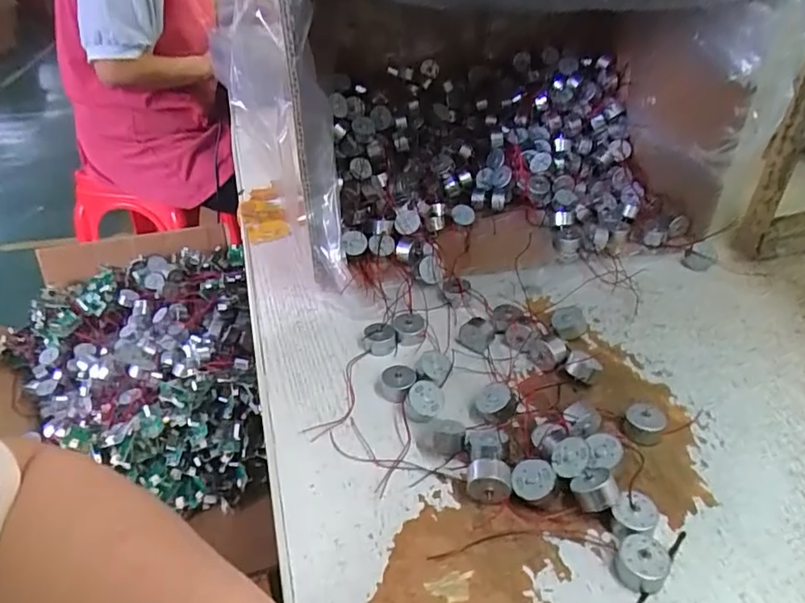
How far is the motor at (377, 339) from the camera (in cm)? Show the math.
Opposite edges: (362, 339), (396, 339)
Physical span ≈ 2.6 cm
Apparent span = 396 − 362 = 34 px
Focal length ≈ 560 px
Distance from the camera = focal length × physical span ÷ apparent span = 560 × 2.6 ÷ 34 = 42.8 cm
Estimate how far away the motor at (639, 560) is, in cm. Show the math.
Opposite edges: (643, 534), (643, 592)
Physical span ≈ 2.9 cm
Apparent span = 592 − 534 = 58 px
Distance from the camera = focal length × physical span ÷ apparent span = 560 × 2.9 ÷ 58 = 28.0 cm
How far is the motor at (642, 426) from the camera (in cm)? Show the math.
Opposite edges: (622, 423), (667, 423)
Physical span ≈ 2.8 cm
Apparent span = 667 − 622 = 45 px
Distance from the camera = focal length × physical span ÷ apparent span = 560 × 2.8 ÷ 45 = 34.8 cm
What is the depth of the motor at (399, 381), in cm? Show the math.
Opposite edges: (407, 366), (385, 399)
Physical span ≈ 2.7 cm
Apparent span = √((407 − 385)² + (399 − 366)²) = 40 px
Distance from the camera = focal length × physical span ÷ apparent span = 560 × 2.7 ÷ 40 = 37.8 cm
